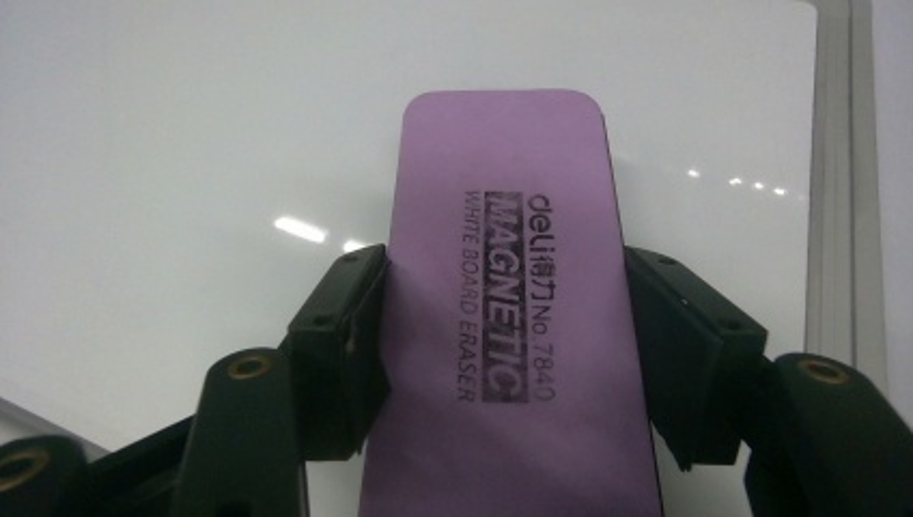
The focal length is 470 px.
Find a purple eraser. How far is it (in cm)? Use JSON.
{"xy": [511, 429], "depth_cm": 7.4}
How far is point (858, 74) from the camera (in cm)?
16.3
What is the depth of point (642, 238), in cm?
13.9
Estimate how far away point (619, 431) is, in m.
0.073
